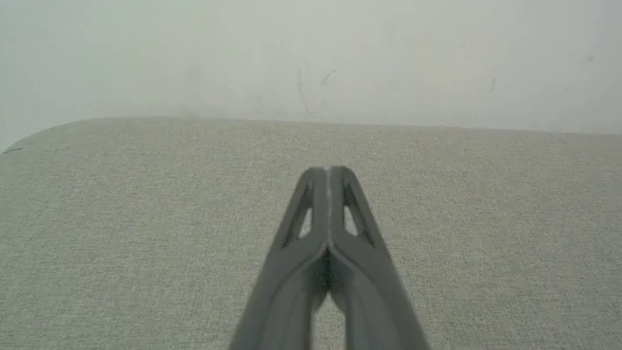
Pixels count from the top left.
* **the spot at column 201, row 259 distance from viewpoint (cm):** 29.5
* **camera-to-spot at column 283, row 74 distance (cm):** 57.7
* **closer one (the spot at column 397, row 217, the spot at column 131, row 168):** spot at column 397, row 217
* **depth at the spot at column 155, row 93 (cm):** 60.3
